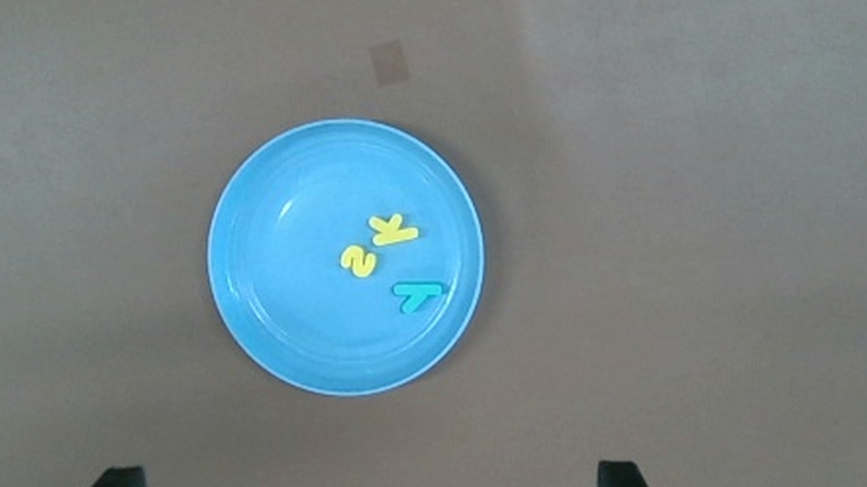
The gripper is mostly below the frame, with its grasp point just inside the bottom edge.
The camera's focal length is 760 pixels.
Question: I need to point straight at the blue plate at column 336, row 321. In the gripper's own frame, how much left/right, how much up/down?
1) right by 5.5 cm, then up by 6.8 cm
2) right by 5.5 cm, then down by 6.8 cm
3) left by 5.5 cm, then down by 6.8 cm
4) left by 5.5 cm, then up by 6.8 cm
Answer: 3) left by 5.5 cm, then down by 6.8 cm

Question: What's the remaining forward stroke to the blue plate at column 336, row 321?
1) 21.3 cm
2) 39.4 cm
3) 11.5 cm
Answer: 2) 39.4 cm

